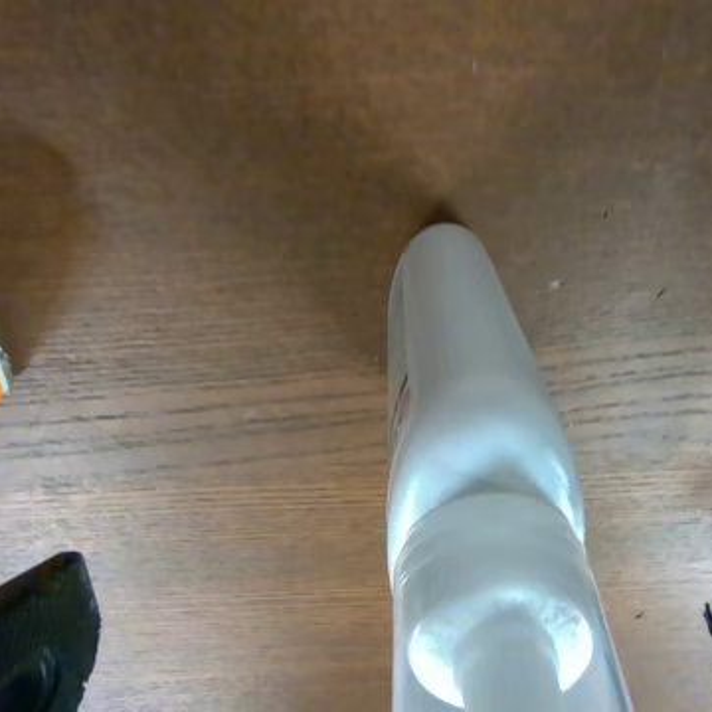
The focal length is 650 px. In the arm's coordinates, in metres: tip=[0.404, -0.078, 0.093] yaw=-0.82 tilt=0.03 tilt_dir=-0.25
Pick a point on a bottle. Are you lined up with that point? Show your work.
Bottle: at (503, 639)
Spot straight below the gripper: (404, 584)
Error right in the picture ≈ 0.013 m
Error up in the picture ≈ 0.006 m, ignoring height (the point only appears below the landing spot because of the viewpoint)
Picture right, in the arm's axes = (cos(yaw), sin(yaw)) = (cos(-0.82), sin(-0.82)) = (0.682, -0.731)
Picture up, in the arm's axes = (-sin(yaw), cos(yaw)) = (0.731, 0.682)
Move = error right × picture right + error up × picture up = 0.013 × (0.682, -0.731) + 0.006 × (0.731, 0.682) = (0.013, -0.005) m
Target = tip + move = (0.404, -0.078) + (0.013, -0.005) = (0.417, -0.083) m
Length of the move = √(0.013² + (-0.005)²) = 0.014 m
Lined up (within 0.02 m)? 0.014 < 0.02, so yes
